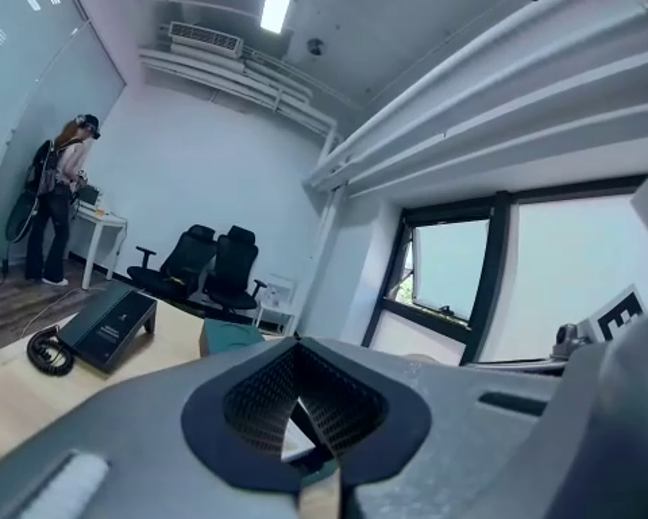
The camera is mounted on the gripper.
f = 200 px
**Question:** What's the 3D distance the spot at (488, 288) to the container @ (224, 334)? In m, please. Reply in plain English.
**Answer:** Around 1.34m, point to point.

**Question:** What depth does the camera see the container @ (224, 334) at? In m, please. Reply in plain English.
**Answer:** Around 0.44m.

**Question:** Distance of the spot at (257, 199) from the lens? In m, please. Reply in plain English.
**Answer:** I'd say 2.40m.

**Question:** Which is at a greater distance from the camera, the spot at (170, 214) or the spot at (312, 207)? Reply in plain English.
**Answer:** The spot at (312, 207), by depth.

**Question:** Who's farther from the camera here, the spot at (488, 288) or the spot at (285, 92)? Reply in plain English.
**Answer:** the spot at (285, 92)

